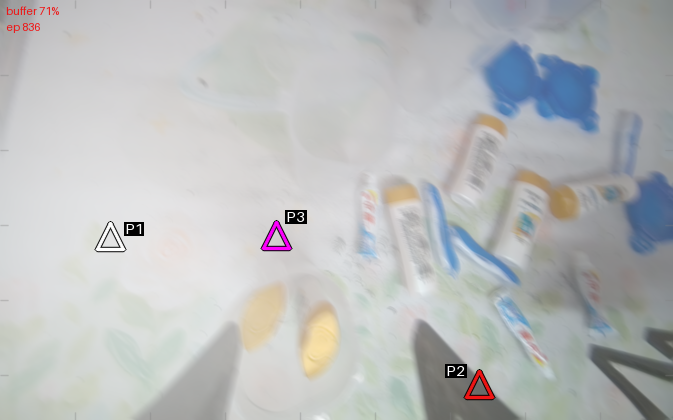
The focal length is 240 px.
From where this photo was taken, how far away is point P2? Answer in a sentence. The depth of point P2 is 64mm.
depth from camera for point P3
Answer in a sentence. The scene depth at point P3 is 274mm.
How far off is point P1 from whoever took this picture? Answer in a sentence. Point P1 has a depth from the camera of 249mm.
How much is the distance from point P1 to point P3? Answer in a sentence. From point P1 to point P3 it is 172mm.
